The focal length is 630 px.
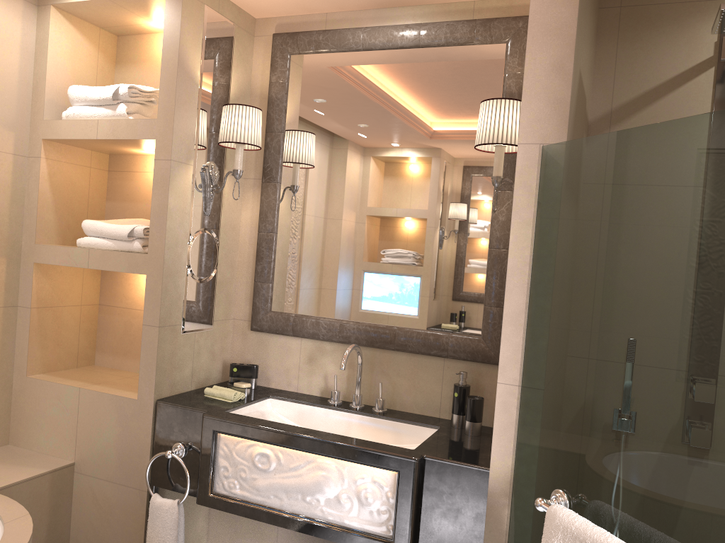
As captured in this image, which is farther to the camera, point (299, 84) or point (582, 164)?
point (582, 164)

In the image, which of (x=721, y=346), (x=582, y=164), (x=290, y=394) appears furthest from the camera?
(x=582, y=164)

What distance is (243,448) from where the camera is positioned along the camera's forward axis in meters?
2.23

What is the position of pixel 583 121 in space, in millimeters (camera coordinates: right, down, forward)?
(711, -485, 2024)

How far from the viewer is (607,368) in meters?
3.53

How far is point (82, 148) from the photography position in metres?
2.84

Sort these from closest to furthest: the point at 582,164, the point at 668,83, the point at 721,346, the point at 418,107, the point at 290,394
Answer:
the point at 668,83, the point at 418,107, the point at 290,394, the point at 721,346, the point at 582,164

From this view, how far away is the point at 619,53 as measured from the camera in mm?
2242

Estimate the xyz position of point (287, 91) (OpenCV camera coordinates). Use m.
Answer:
(-0.33, -0.78, 2.73)

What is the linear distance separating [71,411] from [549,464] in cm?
230

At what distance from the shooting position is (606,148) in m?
3.88

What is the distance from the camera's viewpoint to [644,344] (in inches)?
140

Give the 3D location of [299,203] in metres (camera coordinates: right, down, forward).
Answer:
(-0.27, -0.29, 2.71)

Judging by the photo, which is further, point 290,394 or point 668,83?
point 290,394

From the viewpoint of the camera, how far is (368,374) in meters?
2.61

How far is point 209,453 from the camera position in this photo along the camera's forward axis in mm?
2254

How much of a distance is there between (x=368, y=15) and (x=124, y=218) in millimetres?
1448

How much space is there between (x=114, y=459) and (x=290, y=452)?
81 cm

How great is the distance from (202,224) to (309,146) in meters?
0.56

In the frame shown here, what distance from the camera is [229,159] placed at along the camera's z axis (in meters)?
2.73

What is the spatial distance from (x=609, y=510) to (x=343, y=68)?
257 centimetres

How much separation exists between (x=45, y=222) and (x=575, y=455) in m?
2.85

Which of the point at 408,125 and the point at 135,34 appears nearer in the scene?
the point at 408,125
